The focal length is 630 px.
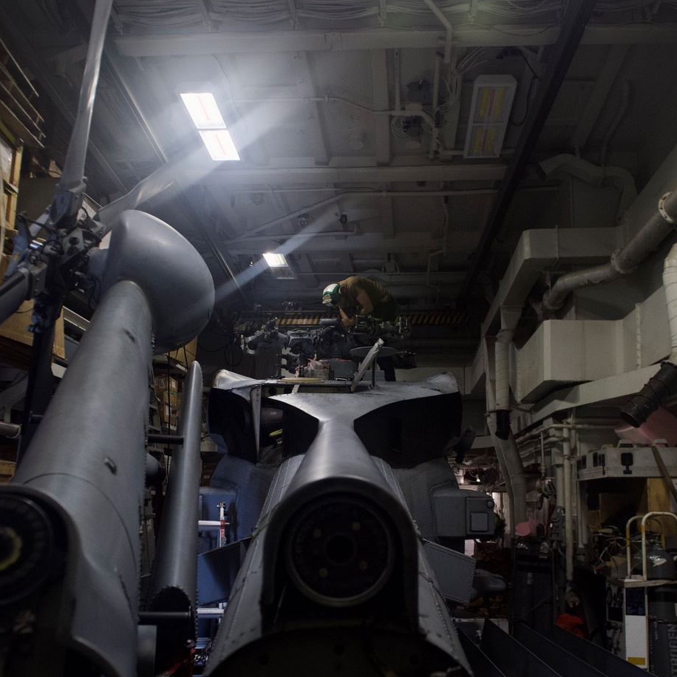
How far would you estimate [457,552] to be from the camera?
3.64 metres

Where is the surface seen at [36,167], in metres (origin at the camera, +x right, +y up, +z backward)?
(-3.79, 2.14, -7.98)

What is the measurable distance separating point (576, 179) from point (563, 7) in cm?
419

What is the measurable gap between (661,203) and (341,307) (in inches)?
160

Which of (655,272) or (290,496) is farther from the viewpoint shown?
(655,272)

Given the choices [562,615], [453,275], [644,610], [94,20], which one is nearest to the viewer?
[94,20]

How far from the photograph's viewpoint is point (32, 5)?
23.7 ft

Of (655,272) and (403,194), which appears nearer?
(655,272)

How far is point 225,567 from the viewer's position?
3.72 metres

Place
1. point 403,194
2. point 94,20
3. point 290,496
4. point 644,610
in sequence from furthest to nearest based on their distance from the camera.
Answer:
point 403,194, point 644,610, point 94,20, point 290,496

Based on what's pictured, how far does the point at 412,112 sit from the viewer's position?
8892 mm

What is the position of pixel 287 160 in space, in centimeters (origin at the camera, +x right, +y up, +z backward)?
(-84, 294, -1052)

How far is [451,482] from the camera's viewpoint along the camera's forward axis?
427cm

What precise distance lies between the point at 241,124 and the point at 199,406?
6.44m

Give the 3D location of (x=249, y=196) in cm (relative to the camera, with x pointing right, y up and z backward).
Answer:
(-163, 259, -1164)

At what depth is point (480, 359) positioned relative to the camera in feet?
50.6

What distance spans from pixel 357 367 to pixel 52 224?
2.74 m

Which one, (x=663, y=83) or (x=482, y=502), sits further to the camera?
(x=663, y=83)

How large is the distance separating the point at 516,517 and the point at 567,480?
10.2 ft

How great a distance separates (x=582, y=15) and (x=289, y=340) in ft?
14.8

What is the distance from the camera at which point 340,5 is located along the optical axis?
6912 millimetres

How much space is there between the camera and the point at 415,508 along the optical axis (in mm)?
4038

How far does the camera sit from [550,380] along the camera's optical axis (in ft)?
33.1
